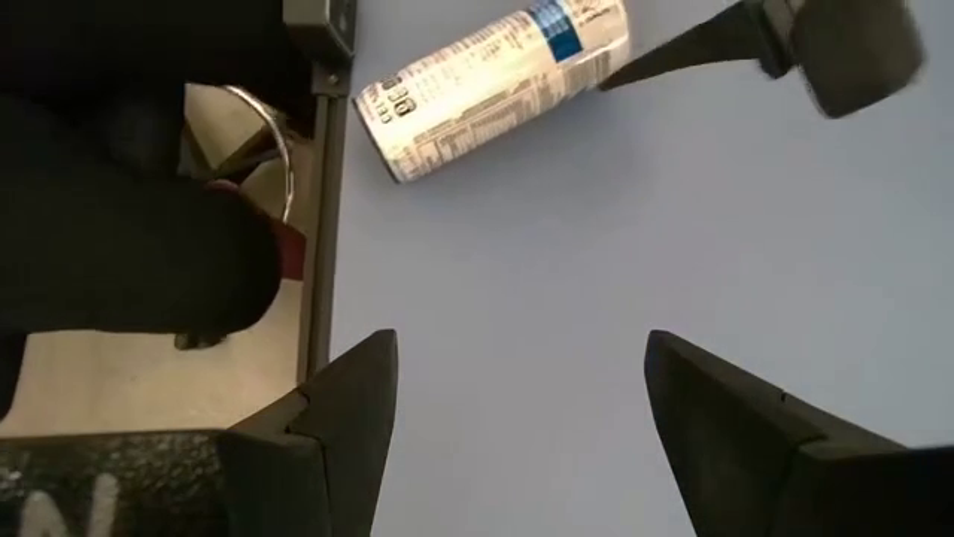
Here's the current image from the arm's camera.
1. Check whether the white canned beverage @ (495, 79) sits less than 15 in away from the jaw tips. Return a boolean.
true
